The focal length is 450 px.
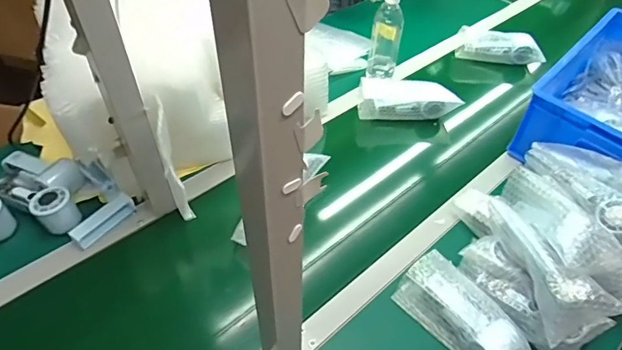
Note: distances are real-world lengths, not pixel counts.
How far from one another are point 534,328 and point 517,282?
6.6 cm

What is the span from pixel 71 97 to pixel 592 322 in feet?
2.499

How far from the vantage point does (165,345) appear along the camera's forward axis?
1094 mm

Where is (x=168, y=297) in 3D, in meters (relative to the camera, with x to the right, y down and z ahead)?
(-0.311, 0.269, 1.028)

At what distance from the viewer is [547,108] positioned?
0.784 m

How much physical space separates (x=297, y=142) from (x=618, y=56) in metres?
1.042

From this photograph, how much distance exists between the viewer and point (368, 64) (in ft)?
3.349

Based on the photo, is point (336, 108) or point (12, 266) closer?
point (12, 266)

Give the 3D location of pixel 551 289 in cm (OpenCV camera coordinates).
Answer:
(32.1, 15.1, 57.9)

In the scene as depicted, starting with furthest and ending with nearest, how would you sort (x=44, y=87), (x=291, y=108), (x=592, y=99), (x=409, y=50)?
(x=409, y=50) > (x=592, y=99) > (x=44, y=87) > (x=291, y=108)

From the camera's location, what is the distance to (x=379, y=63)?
3.389 ft

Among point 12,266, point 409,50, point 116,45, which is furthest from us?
point 409,50

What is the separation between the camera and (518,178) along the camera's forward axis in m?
0.701

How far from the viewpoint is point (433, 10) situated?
161.0 centimetres

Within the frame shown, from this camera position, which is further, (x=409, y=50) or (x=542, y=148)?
(x=409, y=50)

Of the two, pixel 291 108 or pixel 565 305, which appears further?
pixel 565 305

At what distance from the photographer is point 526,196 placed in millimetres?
683

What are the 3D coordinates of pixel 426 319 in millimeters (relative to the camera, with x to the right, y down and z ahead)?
(173, 213, 658)

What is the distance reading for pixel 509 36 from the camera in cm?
110.0

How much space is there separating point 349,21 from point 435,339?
103.5 centimetres

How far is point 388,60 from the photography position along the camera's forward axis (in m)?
1.025

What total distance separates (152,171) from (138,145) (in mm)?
58

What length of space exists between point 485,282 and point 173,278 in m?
0.639
